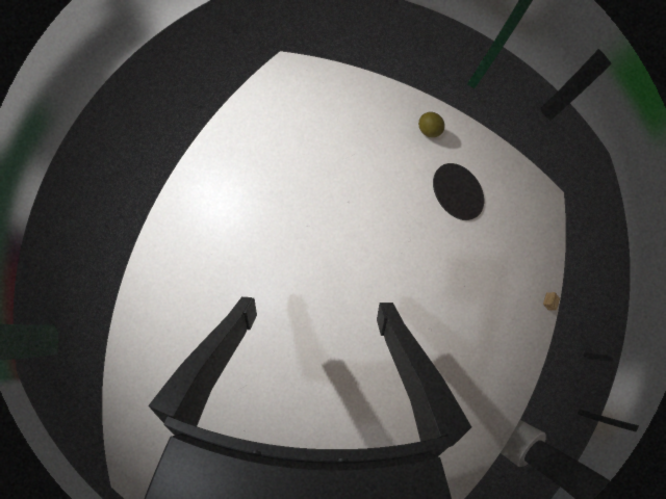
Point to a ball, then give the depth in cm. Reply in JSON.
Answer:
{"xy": [431, 125], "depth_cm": 27.7}

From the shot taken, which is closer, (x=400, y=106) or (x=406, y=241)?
(x=406, y=241)

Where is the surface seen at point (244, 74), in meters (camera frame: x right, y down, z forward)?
(-0.722, -1.423, 1.336)

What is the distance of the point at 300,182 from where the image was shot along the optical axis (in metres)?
0.284

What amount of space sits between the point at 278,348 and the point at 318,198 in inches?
7.59

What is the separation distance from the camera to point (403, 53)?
58.41 inches

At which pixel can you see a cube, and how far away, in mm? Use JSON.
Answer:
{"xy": [552, 300], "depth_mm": 248}

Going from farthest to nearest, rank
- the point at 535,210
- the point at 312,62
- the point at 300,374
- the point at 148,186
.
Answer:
the point at 148,186 > the point at 312,62 > the point at 535,210 > the point at 300,374

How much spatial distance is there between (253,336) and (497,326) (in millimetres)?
341

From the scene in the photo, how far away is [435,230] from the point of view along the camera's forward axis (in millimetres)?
281

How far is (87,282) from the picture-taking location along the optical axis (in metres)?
0.960

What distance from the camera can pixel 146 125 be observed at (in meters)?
1.225

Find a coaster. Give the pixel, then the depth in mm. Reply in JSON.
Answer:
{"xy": [458, 191], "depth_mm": 290}

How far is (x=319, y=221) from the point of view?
0.275 m

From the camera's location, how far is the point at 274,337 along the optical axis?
246 mm

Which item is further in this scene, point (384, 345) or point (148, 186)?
point (148, 186)

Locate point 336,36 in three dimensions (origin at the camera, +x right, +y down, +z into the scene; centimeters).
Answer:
(3.5, -207.3, 149.7)

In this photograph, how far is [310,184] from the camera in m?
0.284

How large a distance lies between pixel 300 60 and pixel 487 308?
0.555 m

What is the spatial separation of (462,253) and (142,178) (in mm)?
1823
